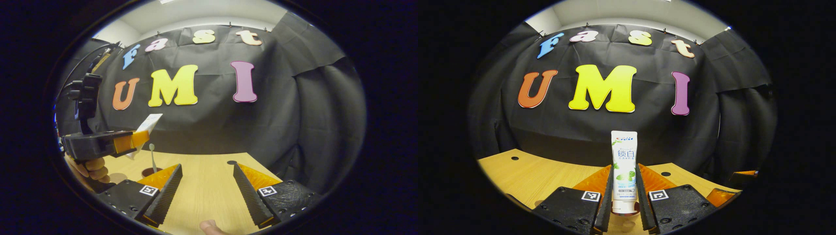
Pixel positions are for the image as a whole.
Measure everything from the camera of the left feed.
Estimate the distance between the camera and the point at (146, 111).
61.7cm.
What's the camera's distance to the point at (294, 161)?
51.1cm.
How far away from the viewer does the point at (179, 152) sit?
62.2cm.
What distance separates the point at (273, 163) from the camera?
56.4cm.
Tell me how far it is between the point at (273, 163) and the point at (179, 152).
64.2cm.
